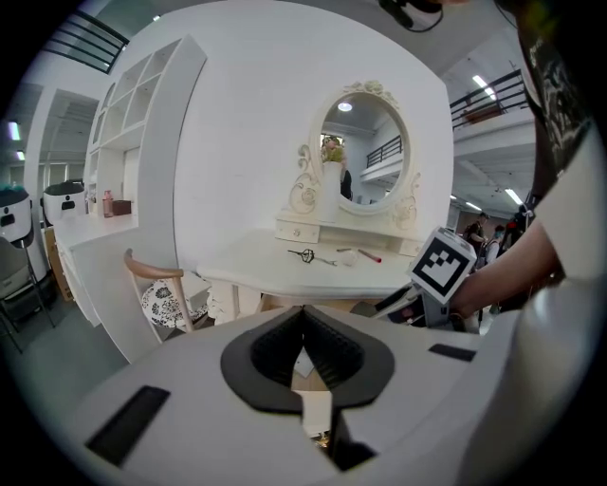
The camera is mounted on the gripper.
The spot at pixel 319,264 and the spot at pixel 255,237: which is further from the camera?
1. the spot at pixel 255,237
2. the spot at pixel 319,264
1
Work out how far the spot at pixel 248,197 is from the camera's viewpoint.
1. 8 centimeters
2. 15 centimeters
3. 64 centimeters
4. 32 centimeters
3
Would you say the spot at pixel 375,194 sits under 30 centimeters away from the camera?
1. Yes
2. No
2
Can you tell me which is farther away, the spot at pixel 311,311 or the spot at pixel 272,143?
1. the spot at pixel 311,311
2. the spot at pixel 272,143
2
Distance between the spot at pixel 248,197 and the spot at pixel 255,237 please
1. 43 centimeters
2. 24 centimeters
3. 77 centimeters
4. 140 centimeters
2
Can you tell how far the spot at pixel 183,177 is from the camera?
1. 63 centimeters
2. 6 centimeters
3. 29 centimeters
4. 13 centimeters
1
